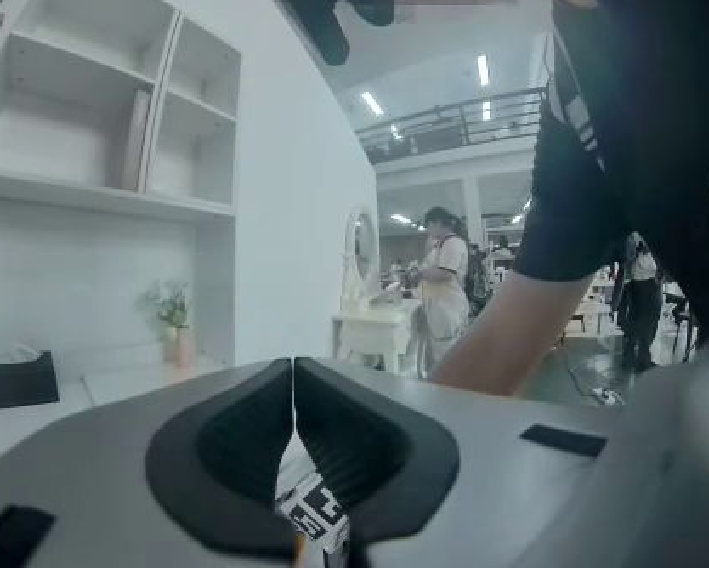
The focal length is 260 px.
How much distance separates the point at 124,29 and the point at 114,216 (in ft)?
2.15

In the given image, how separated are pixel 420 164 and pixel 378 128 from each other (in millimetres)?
1233

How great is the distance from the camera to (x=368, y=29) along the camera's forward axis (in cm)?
332.6

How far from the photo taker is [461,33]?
3.16 metres

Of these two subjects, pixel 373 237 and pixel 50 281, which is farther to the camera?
pixel 373 237

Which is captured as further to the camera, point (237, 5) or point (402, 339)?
point (402, 339)

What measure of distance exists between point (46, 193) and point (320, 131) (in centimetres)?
171.3

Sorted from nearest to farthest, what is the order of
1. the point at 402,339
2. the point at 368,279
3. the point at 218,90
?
the point at 218,90 < the point at 402,339 < the point at 368,279

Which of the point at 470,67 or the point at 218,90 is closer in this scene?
the point at 218,90

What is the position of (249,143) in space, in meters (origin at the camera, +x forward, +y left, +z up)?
(1.001, 0.470, 0.653)

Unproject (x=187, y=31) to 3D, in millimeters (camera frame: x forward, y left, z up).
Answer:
(444, 476, 792)

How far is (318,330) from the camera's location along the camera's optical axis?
5.221 feet

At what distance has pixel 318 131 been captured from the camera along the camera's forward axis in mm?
1627

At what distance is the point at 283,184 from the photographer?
4.108 feet

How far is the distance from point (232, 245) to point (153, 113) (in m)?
0.43

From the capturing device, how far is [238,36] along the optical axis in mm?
853

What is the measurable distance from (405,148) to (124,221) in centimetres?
470.1

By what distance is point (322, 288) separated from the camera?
163.6 cm

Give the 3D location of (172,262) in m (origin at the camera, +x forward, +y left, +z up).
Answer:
(0.702, 0.591, 0.052)

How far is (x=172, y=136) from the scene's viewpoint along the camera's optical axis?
0.64m

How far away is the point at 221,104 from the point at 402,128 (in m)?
4.47

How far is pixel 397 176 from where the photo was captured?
4.19m

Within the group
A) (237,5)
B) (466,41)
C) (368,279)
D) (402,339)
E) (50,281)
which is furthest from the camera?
(466,41)
